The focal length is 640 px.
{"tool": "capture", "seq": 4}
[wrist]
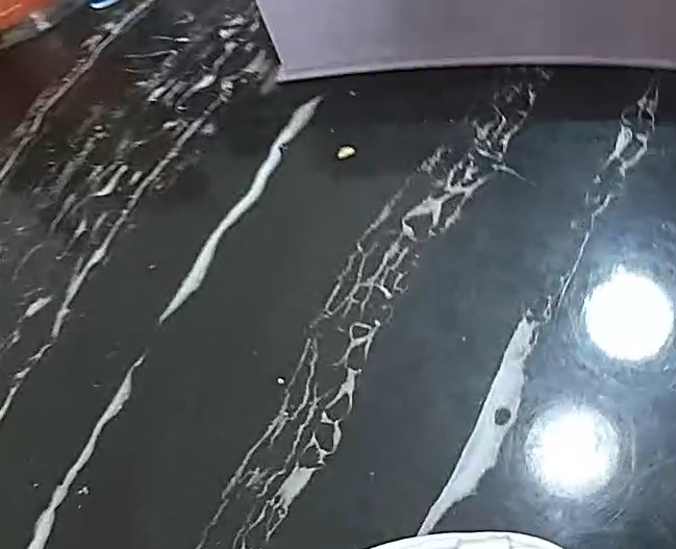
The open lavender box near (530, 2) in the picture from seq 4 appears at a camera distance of 17.9 cm.
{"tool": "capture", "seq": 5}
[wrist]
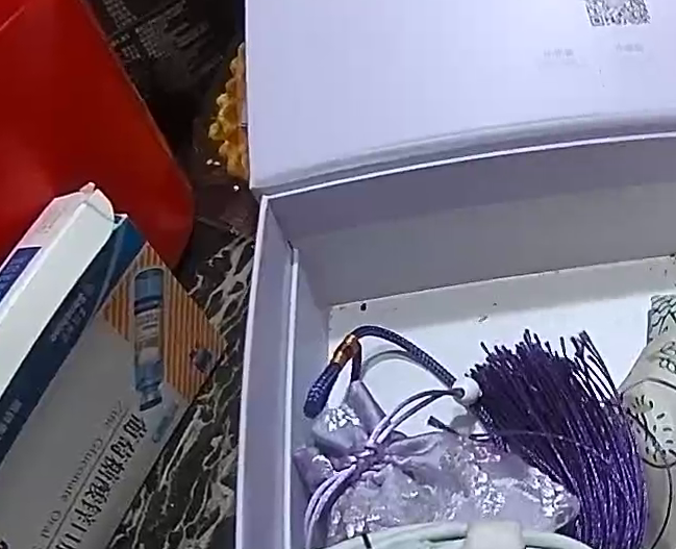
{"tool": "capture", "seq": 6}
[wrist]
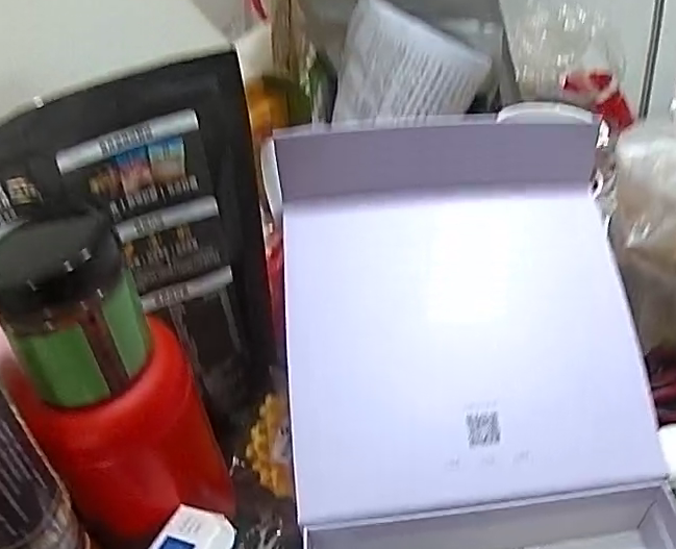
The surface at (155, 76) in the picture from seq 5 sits 27.4 cm from the camera.
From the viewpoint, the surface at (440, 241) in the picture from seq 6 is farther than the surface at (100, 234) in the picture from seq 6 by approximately 14.5 cm.
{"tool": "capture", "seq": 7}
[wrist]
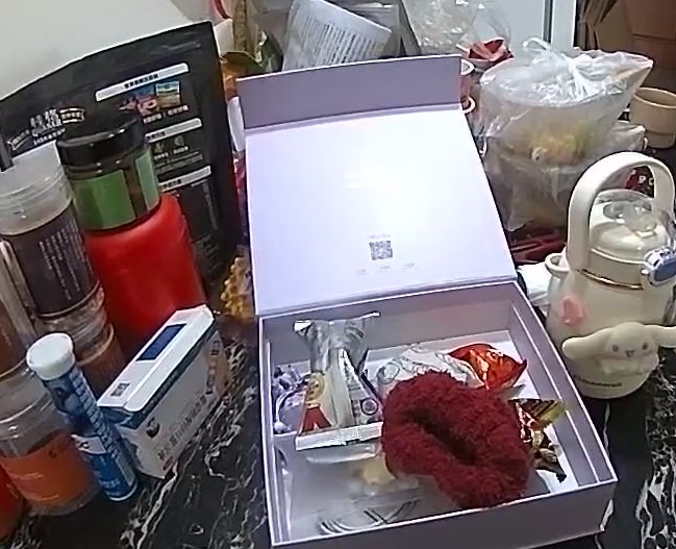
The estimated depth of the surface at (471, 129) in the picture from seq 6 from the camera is 42.1 cm.
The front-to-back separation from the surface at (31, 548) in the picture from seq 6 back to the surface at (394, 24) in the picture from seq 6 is 26.0 cm.
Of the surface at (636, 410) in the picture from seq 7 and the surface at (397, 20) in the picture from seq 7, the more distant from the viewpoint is the surface at (397, 20) in the picture from seq 7.
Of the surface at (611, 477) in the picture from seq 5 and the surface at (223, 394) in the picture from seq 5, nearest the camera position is the surface at (611, 477) in the picture from seq 5.
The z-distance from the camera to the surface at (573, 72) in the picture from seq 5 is 16.5 cm.
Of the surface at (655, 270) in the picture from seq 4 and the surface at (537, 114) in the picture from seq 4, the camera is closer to the surface at (655, 270) in the picture from seq 4.
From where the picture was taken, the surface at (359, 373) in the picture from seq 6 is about 38.1 cm away.
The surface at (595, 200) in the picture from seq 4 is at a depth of 16.3 cm.
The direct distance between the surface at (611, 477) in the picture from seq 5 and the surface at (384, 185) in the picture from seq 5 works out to 9.7 cm.
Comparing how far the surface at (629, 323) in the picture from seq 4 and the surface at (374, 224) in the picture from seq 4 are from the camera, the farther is the surface at (374, 224) in the picture from seq 4.
